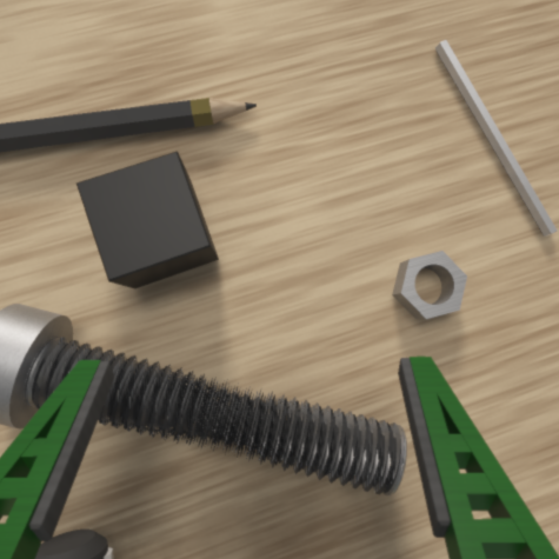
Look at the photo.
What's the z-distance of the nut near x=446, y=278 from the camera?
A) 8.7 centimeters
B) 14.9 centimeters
B
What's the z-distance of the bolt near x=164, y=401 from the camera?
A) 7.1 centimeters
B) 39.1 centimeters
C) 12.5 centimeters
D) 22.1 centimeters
C
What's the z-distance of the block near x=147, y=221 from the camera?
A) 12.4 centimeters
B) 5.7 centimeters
A
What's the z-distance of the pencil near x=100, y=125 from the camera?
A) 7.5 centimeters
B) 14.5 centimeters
B
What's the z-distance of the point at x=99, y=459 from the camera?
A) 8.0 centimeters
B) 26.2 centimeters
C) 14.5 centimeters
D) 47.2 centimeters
C
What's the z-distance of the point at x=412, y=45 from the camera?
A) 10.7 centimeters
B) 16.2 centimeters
B
